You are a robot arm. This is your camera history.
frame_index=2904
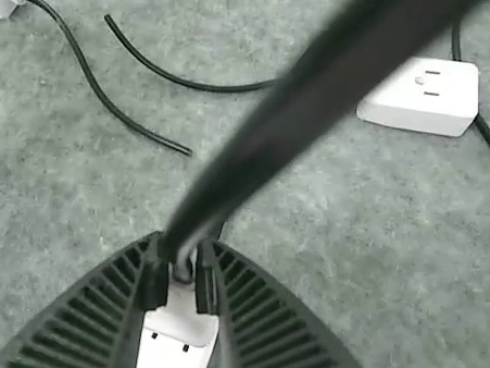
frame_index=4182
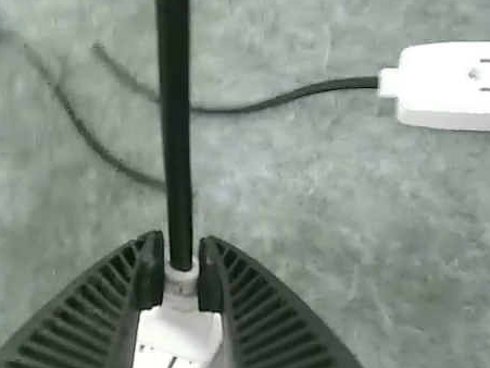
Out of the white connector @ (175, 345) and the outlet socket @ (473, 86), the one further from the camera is the outlet socket.
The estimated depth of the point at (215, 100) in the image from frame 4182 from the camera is 216 mm.
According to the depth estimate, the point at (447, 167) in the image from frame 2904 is 234 mm from the camera.
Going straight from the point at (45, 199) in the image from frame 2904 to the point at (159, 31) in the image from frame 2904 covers 109 mm.
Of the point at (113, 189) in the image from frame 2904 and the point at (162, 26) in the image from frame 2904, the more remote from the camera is the point at (162, 26) in the image from frame 2904.
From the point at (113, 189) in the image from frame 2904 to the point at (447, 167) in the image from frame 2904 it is 155 mm.
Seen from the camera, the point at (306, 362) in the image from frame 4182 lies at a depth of 88 mm.
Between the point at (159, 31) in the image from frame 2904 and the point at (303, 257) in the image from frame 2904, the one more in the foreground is the point at (303, 257) in the image from frame 2904.
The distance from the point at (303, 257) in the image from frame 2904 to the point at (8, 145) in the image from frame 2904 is 146 mm.
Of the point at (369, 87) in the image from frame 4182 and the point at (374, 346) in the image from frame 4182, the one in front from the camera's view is the point at (374, 346) in the image from frame 4182.
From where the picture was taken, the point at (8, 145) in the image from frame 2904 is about 225 mm away.
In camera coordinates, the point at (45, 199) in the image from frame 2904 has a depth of 215 mm.
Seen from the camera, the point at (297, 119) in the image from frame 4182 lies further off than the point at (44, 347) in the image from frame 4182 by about 123 mm.
